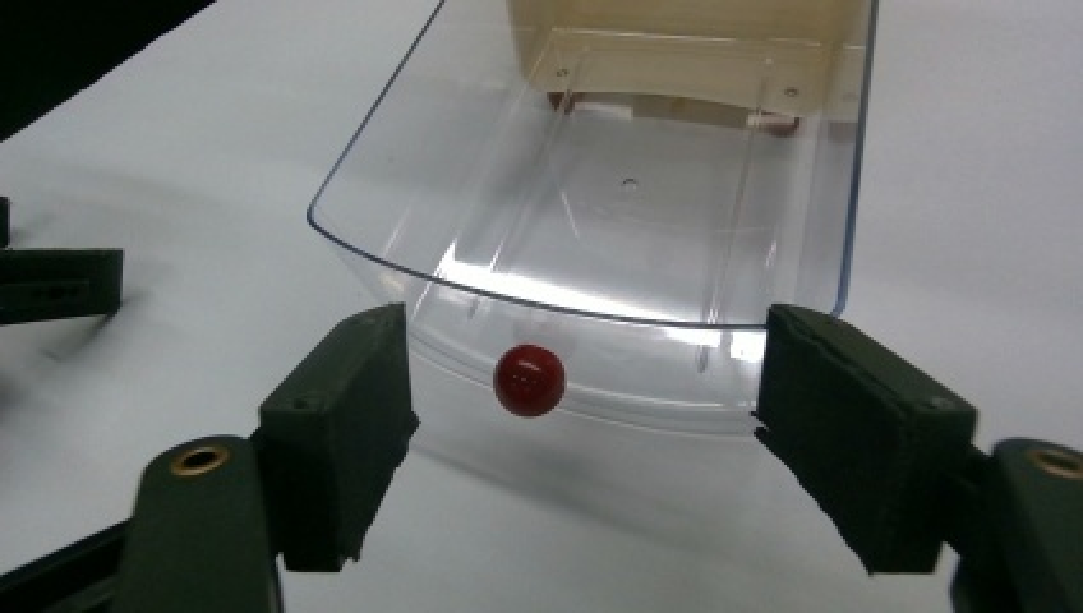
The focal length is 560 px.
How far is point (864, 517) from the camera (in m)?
0.072
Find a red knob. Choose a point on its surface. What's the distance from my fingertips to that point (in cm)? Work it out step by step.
Where the fingertips would meet: at (584, 338), depth ≈ 11.2 cm
Red knob: at (530, 381), depth ≈ 12.5 cm
Forward = object depth - fingertip depth = 12.5 - 11.2 = 1.3 cm
Right of the fingertips ≈ -1.1 cm
Down from the fingertips ≈ 1.1 cm
Total distance = √(forward² + right² + down²) = √(1.3² + (-1.1)² + 1.1²) = 2.0 cm
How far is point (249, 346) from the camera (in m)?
0.194
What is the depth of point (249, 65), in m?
0.328
